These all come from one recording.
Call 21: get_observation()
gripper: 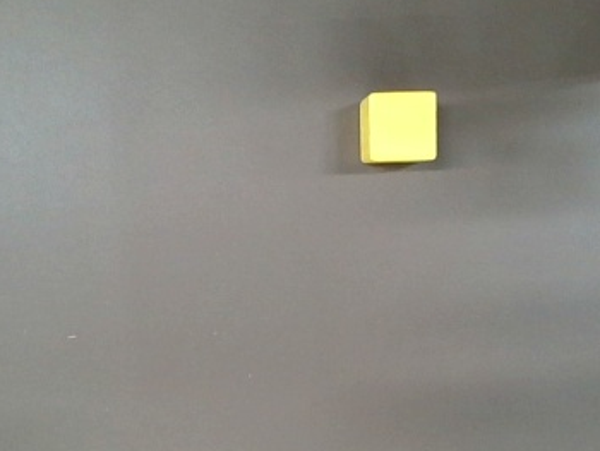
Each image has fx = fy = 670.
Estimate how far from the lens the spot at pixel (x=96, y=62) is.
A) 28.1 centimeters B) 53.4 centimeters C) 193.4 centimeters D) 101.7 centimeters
B
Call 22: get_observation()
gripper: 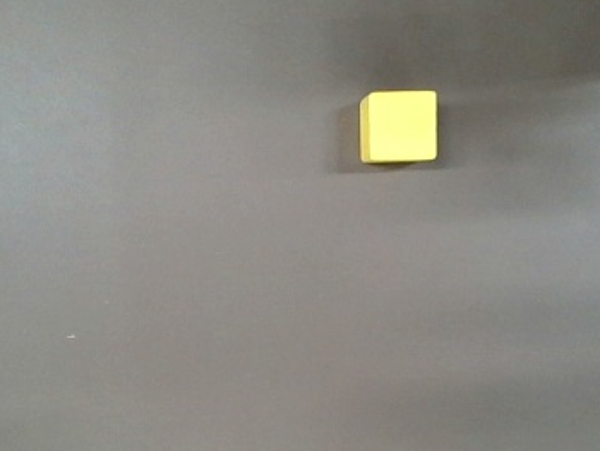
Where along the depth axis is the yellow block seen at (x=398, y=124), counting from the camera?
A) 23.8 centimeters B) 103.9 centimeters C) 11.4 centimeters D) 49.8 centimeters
D
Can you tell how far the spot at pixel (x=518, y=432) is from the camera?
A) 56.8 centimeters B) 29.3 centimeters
A
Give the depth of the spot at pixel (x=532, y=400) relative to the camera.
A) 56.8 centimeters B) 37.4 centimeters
A
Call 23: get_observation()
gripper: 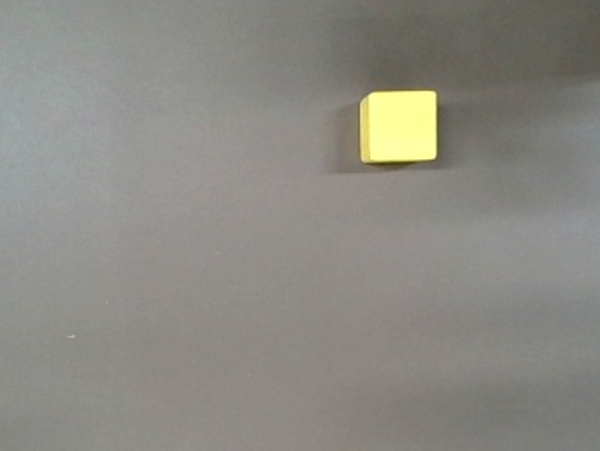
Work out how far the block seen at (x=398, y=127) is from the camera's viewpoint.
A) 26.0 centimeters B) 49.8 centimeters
B
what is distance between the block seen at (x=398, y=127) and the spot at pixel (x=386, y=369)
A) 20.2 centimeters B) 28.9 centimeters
A
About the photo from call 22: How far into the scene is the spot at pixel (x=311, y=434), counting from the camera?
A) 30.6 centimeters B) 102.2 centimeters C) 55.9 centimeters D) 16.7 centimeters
C
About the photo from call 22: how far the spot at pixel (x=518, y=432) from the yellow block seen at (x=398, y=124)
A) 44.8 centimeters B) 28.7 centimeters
B
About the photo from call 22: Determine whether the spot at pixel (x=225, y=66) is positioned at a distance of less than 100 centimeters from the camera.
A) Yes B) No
A
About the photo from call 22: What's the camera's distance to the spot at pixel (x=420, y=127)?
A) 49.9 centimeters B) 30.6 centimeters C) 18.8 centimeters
A
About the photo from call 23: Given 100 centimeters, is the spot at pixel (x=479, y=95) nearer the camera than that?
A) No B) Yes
B
